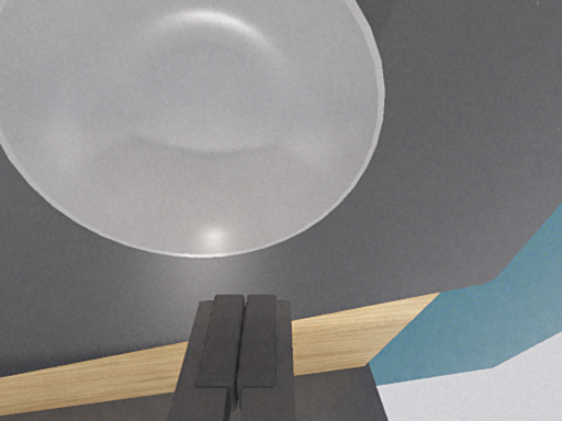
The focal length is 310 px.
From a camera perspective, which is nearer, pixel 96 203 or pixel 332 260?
pixel 96 203

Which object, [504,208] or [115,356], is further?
[115,356]

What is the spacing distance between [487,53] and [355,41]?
112 mm

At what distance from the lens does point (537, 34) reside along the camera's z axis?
184mm

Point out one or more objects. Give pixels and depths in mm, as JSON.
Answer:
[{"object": "bowl", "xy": [190, 115], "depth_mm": 178}]

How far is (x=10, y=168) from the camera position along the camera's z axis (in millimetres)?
187

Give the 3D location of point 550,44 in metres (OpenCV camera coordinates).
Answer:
(0.166, -0.102, 0.190)

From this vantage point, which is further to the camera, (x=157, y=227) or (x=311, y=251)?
(x=311, y=251)

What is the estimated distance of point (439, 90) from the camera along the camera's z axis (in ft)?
0.655

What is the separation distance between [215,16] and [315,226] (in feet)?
0.594

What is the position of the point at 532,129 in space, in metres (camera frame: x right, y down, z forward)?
(0.195, -0.062, 0.239)

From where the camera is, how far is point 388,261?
346 millimetres

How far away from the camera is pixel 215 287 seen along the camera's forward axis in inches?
12.73

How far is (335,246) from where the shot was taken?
306 mm

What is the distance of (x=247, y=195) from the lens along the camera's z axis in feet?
0.705

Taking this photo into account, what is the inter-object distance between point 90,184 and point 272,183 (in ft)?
0.353

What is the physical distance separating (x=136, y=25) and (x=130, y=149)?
0.068 metres

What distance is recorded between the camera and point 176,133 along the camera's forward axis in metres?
0.185
